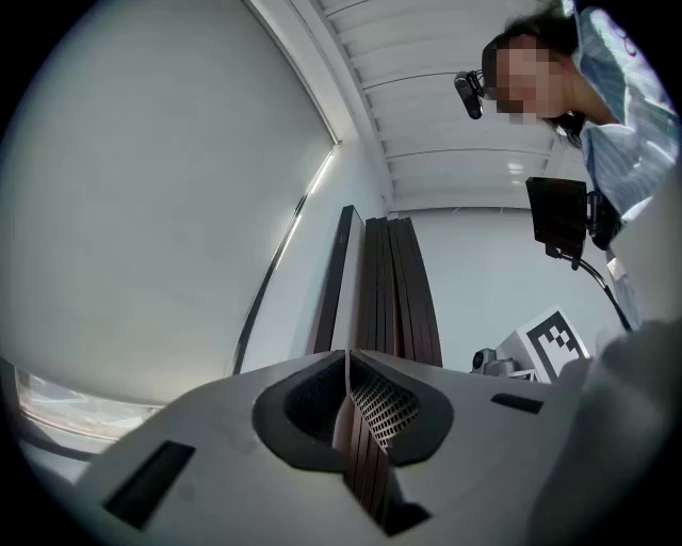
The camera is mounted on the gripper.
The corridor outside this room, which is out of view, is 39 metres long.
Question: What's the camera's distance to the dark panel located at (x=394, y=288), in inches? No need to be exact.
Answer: 26 inches

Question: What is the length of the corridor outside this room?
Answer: 39 metres

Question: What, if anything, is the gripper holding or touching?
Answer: No object is clearly seen in the gripper's grasp, although dark brown strips are visible through the gap between its jaws.

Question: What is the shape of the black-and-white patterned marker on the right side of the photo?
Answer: Roughly square

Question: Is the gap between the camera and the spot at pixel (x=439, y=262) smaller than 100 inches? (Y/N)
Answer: Y

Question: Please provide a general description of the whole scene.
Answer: A wide-angle view looks past a pale gripper with dark, mesh-textured jaws towards several tall, dark brown pieces standing near a white wall. A large, pale shade-like surface fills the left side, with a bright gap beneath it. At the upper right, a person in a light blue striped top, with a blurred face and a device worn at the head, leans into view beneath a white, ribbed ceiling.

